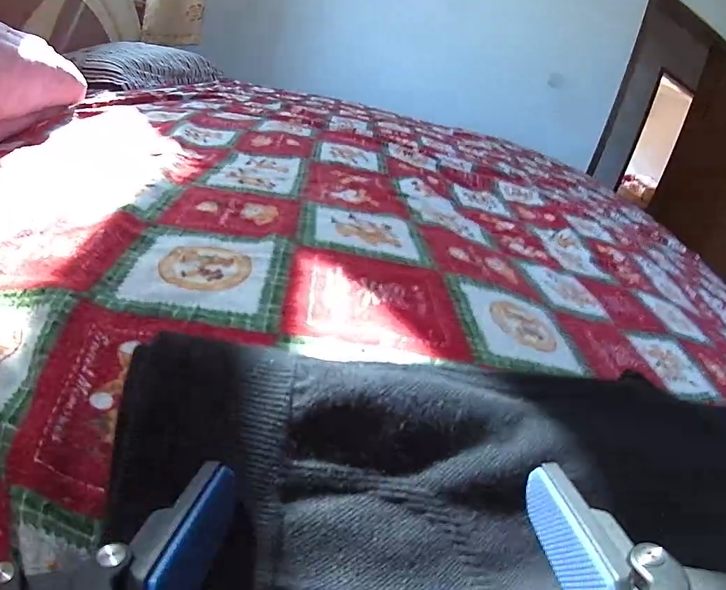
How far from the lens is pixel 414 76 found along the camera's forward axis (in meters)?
2.114

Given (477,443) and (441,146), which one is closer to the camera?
(477,443)

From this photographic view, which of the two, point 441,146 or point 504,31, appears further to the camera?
point 504,31

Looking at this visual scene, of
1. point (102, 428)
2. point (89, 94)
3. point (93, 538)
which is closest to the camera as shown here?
point (93, 538)

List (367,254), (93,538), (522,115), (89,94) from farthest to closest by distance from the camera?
(522,115) > (89,94) > (367,254) > (93,538)

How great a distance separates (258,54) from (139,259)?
2.233m

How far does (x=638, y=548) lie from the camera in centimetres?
6.0

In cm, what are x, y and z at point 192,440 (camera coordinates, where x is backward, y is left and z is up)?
(-11.3, 5.1, -4.1)

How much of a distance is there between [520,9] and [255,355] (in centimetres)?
258.7

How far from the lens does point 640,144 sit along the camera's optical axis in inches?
149.55

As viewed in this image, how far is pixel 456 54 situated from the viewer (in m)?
2.054

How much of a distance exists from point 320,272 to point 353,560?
0.167m

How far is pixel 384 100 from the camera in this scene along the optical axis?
2180mm

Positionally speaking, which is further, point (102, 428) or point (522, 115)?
point (522, 115)

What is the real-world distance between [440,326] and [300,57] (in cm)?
224.6

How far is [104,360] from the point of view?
0.490ft

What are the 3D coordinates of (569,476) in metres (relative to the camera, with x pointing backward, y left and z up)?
(-0.137, -0.079, -0.067)

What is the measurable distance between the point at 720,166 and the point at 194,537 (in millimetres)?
3236

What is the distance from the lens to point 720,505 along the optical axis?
142 millimetres

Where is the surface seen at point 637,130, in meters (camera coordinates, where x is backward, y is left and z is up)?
(-3.706, -2.934, 1.917)

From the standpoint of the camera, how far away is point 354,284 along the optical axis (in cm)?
24.0

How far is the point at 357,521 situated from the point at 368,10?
2396 millimetres

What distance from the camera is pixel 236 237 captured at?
25.9 centimetres
